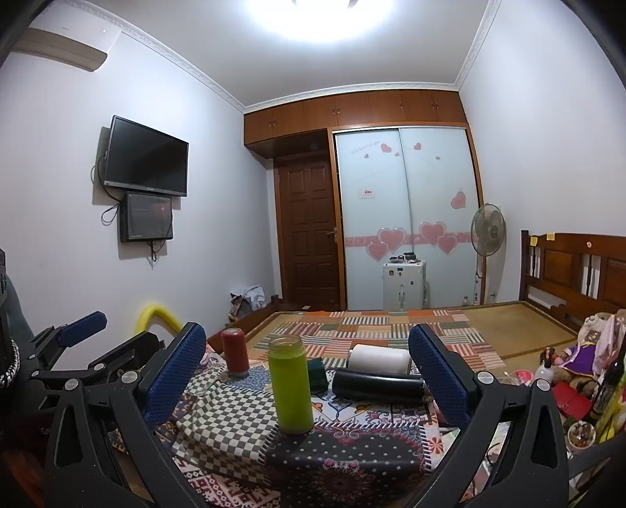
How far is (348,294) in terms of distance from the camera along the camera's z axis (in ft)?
7.96

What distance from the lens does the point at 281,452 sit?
0.29 metres

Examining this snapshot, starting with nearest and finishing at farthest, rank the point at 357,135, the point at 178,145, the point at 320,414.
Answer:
the point at 320,414, the point at 178,145, the point at 357,135

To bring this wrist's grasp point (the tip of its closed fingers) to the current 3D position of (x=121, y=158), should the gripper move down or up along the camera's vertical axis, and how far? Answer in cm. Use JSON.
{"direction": "up", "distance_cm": 60.7}

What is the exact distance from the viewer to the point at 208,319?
1870mm

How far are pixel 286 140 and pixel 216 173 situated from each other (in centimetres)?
96.9

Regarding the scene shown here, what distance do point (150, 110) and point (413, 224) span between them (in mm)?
2451

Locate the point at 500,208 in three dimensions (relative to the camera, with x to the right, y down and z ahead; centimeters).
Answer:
(168.6, -43.8, 155.6)

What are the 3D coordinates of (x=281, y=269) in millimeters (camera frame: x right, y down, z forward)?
(-329, 144, 3227)

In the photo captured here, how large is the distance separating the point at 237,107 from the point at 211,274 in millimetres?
1933

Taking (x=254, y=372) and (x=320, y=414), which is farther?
(x=254, y=372)

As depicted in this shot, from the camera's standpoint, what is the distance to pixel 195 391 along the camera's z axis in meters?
0.51

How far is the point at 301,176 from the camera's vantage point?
3.05m

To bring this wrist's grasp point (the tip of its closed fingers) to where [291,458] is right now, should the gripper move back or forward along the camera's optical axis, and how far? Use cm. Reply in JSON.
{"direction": "forward", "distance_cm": 14.6}

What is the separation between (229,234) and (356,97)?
1.98 m

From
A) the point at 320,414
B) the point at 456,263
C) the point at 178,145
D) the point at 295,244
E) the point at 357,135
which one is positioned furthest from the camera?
the point at 295,244

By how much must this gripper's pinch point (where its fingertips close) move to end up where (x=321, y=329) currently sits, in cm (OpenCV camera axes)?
(8.8, 36.5, 120.8)

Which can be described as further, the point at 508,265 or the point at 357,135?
the point at 357,135

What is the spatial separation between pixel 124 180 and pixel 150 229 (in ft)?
1.18

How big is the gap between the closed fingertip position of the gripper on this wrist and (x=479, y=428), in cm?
10.0

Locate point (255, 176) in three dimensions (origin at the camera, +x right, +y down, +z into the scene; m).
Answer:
(-0.626, -1.026, 2.842)

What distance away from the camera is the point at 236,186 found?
7.902 feet

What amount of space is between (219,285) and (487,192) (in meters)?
2.69

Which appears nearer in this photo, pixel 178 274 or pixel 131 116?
pixel 131 116

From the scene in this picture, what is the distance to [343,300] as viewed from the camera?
2.42 metres

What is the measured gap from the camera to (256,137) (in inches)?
98.50

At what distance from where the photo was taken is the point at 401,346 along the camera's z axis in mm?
1002
